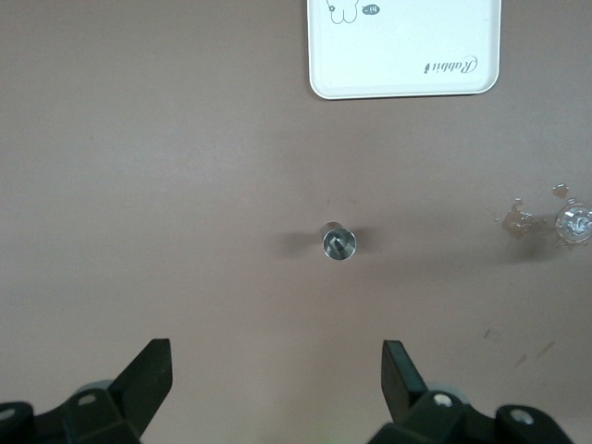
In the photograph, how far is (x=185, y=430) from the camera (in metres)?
0.683

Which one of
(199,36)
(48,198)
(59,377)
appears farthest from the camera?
(59,377)

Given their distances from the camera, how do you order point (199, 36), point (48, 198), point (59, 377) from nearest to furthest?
point (199, 36), point (48, 198), point (59, 377)

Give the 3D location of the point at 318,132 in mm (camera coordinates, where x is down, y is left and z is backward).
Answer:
(-158, -33, -607)

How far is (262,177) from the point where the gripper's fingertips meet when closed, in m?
0.480

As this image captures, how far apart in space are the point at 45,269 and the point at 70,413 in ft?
2.217

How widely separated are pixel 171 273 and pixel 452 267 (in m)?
0.501

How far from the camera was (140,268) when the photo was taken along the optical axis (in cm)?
64.3

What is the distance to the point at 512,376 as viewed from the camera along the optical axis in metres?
0.656

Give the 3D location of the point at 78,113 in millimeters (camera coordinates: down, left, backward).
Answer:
(-193, 379, -610)

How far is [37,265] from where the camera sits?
0.645 meters

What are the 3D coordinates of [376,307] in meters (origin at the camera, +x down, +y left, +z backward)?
(0.147, -0.140, -0.644)

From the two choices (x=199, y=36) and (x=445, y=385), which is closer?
(x=199, y=36)

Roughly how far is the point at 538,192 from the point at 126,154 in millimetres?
715

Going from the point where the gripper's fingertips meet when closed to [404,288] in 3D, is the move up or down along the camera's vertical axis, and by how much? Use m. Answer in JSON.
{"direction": "down", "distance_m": 0.049}

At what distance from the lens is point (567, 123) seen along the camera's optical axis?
0.597 m

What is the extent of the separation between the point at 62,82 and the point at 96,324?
429mm

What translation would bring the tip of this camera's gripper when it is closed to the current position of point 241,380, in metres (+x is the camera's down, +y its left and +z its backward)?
(0.227, 0.096, -0.503)

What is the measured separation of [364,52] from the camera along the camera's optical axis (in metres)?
0.587

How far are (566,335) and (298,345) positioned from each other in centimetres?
48.7

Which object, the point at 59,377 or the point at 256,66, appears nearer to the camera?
the point at 256,66

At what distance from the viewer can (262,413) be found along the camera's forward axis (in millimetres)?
675

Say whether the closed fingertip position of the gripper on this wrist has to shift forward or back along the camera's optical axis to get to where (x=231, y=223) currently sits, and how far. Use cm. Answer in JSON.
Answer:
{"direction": "forward", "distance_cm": 46.5}

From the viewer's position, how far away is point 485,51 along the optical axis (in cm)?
58.3

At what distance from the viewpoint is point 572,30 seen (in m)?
0.577

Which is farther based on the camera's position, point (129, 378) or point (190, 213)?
point (190, 213)

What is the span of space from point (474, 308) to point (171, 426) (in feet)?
1.999
